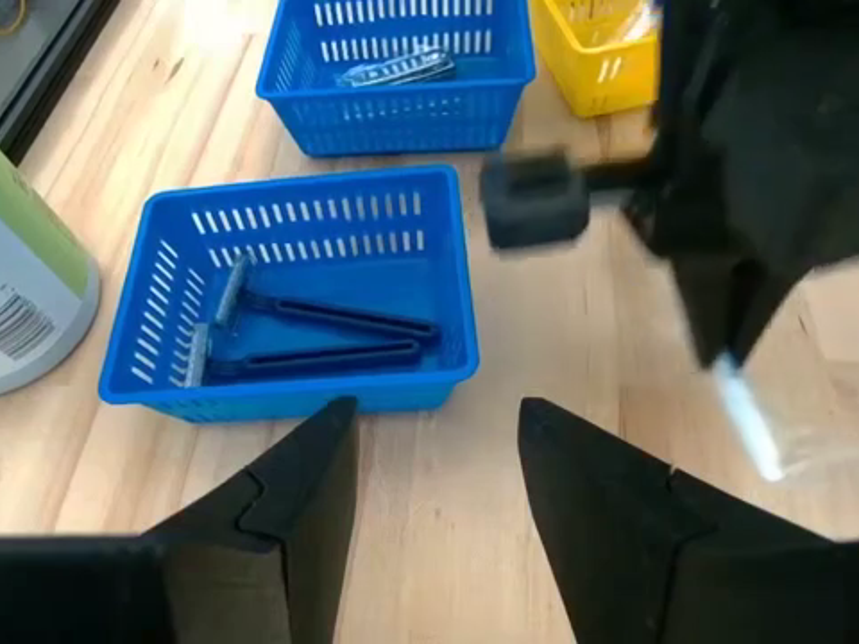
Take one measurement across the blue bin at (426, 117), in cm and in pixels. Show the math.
Real size ≈ 15.0 cm
Edge pixels: (260, 77), (532, 77)
Size in the image = 532 - 260 = 272 px
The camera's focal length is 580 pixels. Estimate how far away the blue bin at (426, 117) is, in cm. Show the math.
Depth = focal length · real size / size in the image = 580 · 15.0 / 272 = 32.0 cm
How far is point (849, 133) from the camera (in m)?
0.132
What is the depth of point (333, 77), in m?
0.402
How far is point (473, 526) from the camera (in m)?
0.244
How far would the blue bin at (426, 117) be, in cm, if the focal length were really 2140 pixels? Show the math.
Depth = focal length · real size / size in the image = 2140 · 15.0 / 272 = 118.0 cm
